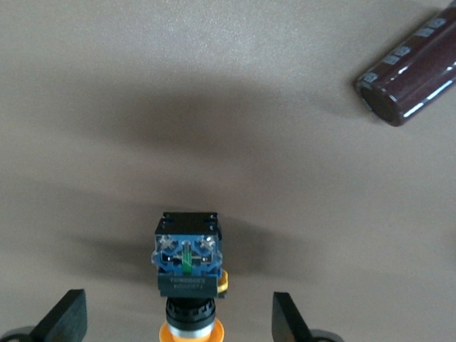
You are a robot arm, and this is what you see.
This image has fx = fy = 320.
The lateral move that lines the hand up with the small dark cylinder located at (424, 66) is 10.4 centimetres to the right.
